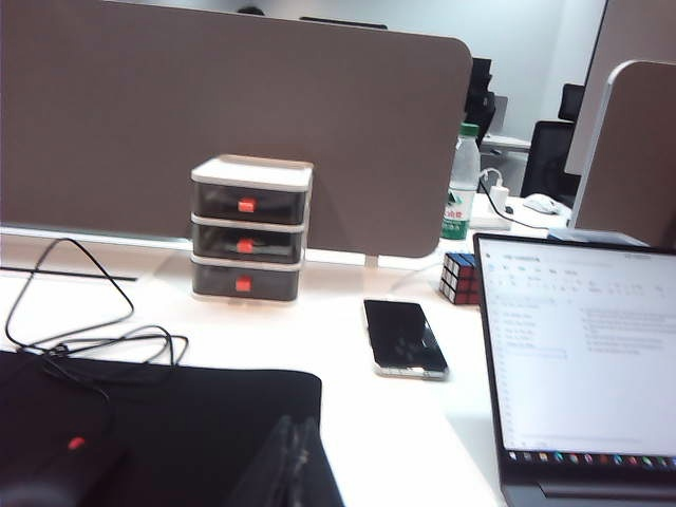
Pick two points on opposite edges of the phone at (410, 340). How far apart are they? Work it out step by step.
Real span ≈ 7.4 cm
Edge pixels: (369, 340), (436, 340)
Apparent span = 436 - 369 = 67 px
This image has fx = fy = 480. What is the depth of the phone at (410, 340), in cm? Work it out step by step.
Distance = focal length * real span / apparent span = 480 * 7.4 / 67 = 53.0 cm
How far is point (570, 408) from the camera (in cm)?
33.3
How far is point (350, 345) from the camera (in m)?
0.508
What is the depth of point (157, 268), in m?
0.649
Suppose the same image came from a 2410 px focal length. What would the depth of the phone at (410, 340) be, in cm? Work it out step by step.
Distance = focal length * real span / apparent span = 2410 * 7.4 / 67 = 266.2 cm
